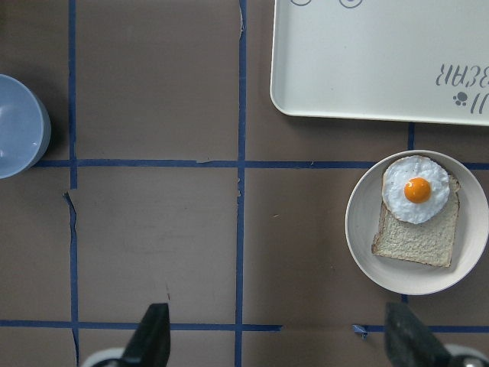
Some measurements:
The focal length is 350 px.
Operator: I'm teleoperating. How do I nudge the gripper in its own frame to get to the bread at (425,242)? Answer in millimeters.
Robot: Shift 237 millimeters to the right, 59 millimeters down and 329 millimeters forward.
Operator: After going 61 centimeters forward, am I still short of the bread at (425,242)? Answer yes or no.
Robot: no
